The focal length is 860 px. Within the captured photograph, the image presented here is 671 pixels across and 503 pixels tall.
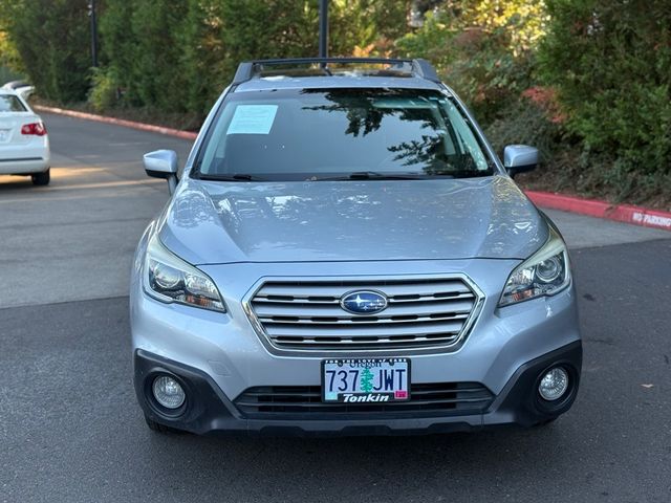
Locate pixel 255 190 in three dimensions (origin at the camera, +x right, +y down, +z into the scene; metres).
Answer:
(-0.39, -0.30, 4.18)

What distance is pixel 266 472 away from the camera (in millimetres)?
3676

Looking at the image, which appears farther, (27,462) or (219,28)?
(219,28)

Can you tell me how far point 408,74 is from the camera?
18.1 ft

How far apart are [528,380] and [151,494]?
1.58 m

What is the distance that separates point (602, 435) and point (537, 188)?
7.67 m

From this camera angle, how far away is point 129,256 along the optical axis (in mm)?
8109

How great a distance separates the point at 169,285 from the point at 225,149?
57.7 inches

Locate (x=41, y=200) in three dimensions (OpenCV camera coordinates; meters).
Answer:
(-4.04, -0.70, 11.79)

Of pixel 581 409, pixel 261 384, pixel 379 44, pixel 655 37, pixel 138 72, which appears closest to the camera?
pixel 261 384

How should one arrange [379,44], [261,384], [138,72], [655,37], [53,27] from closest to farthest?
[261,384]
[655,37]
[379,44]
[138,72]
[53,27]

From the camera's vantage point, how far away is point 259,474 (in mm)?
3658

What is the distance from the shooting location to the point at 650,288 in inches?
257

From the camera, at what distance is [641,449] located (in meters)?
3.84

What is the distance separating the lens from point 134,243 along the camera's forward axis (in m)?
8.68

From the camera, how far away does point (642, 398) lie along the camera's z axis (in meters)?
4.42

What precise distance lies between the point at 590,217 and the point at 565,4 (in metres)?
2.60

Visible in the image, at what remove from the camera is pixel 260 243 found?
3.46m

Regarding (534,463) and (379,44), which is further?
(379,44)

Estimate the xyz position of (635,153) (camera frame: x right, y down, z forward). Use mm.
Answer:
(3501, -1143, 10008)

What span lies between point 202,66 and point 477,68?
36.5 ft

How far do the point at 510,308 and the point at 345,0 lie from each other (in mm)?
17081

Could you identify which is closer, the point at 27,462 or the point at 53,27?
the point at 27,462
